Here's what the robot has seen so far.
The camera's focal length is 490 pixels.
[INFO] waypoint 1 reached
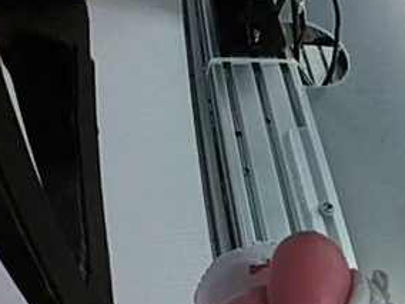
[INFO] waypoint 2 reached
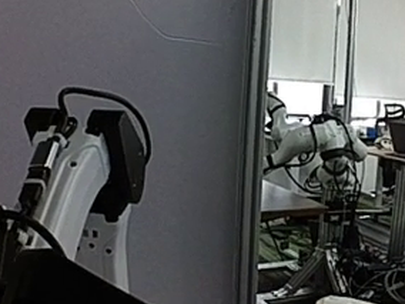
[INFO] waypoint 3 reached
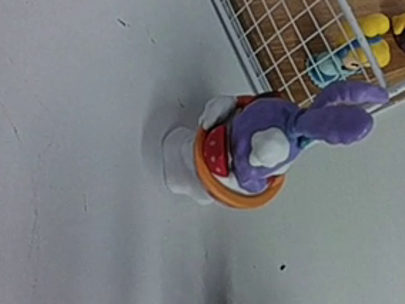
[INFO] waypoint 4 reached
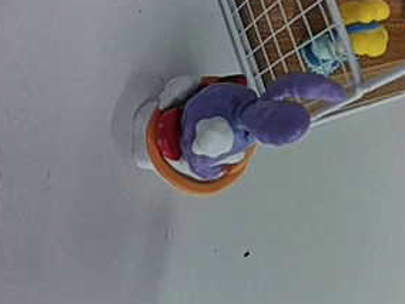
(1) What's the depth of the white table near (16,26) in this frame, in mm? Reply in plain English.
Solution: Depth: 227 mm.
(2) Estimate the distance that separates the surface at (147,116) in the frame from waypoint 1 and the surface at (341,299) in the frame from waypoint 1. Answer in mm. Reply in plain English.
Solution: About 377 mm.
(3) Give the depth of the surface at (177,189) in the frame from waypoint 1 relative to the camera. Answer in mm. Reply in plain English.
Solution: Estimated at 403 mm.
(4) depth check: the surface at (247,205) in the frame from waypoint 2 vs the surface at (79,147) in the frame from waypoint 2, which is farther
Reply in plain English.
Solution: Probably the surface at (247,205) in the frame from waypoint 2.
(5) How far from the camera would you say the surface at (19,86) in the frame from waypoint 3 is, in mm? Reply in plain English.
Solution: 221 mm.
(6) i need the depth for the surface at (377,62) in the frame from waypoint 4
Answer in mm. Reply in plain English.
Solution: Around 286 mm.
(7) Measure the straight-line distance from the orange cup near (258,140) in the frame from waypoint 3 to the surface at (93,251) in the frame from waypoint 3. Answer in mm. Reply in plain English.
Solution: They're about 92 mm apart.
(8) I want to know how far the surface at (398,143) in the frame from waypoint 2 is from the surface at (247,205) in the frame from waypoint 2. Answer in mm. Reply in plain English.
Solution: The distance is about 2660 mm.
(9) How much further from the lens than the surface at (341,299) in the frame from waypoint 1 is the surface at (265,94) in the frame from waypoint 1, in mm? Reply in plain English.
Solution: Around 387 mm, I think.
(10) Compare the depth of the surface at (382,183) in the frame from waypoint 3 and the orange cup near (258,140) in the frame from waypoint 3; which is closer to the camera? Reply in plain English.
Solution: The nearer one is the orange cup near (258,140) in the frame from waypoint 3.
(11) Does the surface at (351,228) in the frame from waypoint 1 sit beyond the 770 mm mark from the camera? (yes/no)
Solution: No.
